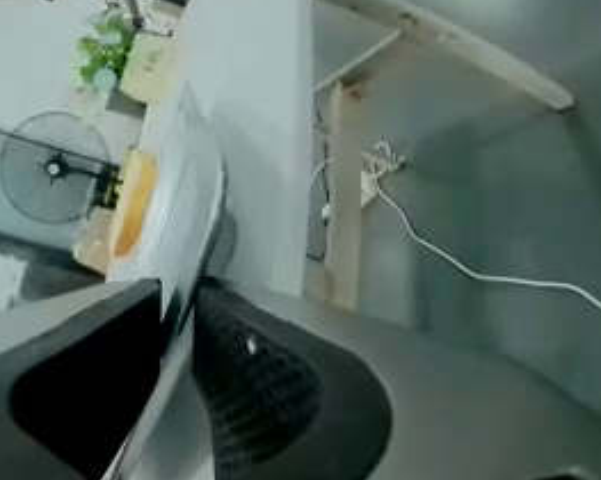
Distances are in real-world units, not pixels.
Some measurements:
How far is the spot at pixel <300, 72> away from the spot at pixel <462, 49>? Answer: Roughly 43.4 cm.
Estimate the camera's range to the spot at pixel <462, 49>. Answer: It's roughly 47.8 cm from the lens.
Compute the depth of the spot at pixel <138, 136> in camera coordinates. Answer: The spot at pixel <138, 136> sits about 254.6 cm away.
What is the distance between the camera and the spot at pixel <355, 197>? Answer: Depth: 59.9 cm.
